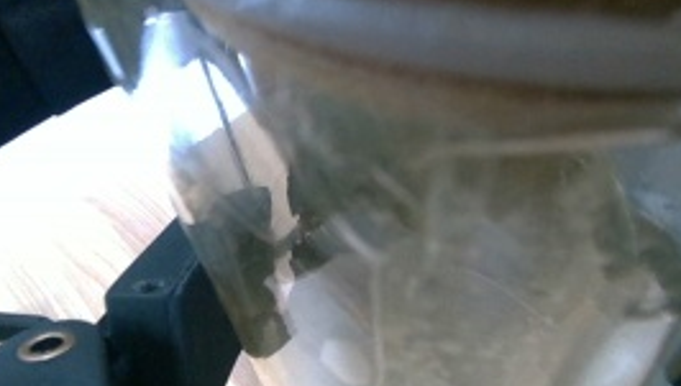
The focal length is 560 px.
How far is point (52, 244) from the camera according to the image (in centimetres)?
46.9

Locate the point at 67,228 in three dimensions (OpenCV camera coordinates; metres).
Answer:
(-0.223, 0.030, 0.478)

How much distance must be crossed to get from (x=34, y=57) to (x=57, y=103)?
0.111m

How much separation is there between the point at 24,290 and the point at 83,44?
0.872 metres

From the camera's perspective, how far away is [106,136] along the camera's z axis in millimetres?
548

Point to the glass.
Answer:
(462, 308)

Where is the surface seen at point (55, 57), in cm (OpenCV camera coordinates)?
(-56.4, -27.0, 115.4)

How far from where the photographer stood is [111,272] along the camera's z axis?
1.450 ft

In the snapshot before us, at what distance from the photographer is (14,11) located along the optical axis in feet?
3.492

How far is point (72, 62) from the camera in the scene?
3.885ft

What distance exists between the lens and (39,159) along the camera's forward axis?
1.770 ft

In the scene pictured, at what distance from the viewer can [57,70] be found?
1.174 m

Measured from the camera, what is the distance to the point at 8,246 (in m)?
0.474
